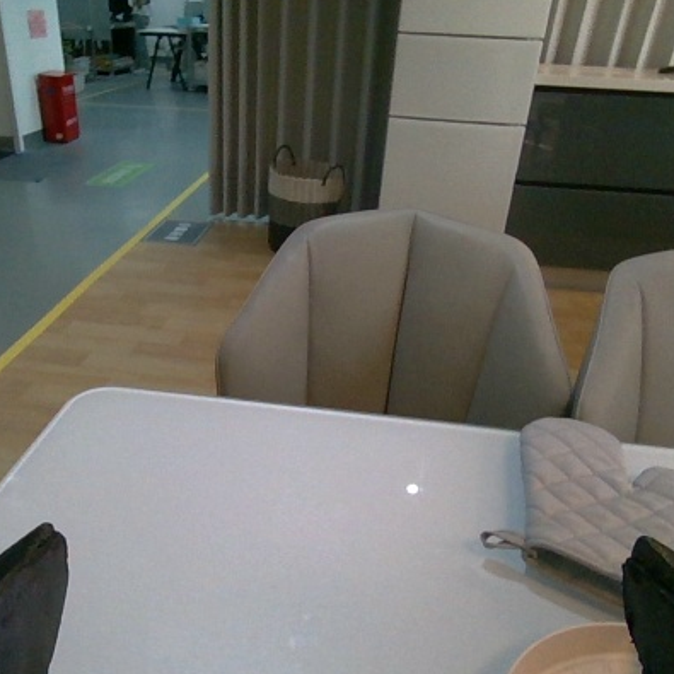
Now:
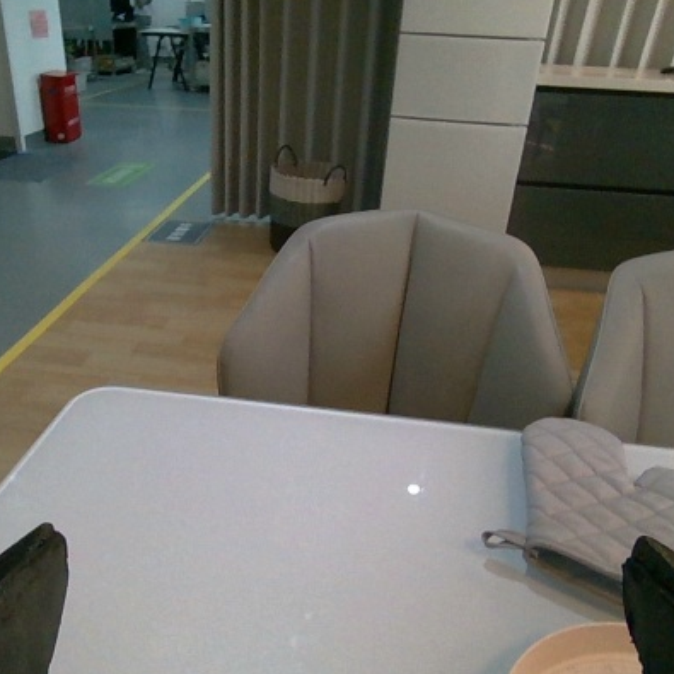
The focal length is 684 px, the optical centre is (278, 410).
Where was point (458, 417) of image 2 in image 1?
[456, 417]
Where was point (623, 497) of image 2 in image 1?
[622, 497]
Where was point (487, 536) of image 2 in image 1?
[485, 537]
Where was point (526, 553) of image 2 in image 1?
[525, 553]
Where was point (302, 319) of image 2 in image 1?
[301, 319]
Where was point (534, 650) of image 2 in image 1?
[533, 651]
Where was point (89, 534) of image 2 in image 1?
[88, 535]
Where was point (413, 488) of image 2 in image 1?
[412, 489]
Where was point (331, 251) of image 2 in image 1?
[330, 251]
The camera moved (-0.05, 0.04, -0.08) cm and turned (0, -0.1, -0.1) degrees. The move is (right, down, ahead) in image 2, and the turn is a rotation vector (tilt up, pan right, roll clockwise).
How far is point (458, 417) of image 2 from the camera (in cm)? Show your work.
Match in image 1: (456, 417)
Lens distortion: small
Without the rotation = (456, 417) rotated by (0, 0.1, 0.1) degrees = (457, 417)
Parallax in x = 457 − 458 = -1 px, too small to triangulate
Depth ≈ 92.4 cm
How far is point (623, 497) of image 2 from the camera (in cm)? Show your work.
Match in image 1: (622, 497)
Lens distortion: small
Without the rotation = (622, 497) rotated by (0, 0.1, 0.1) degrees = (623, 498)
Parallax in y = 498 − 497 = 1 px, too small to triangulate
Depth ≈ 63.6 cm
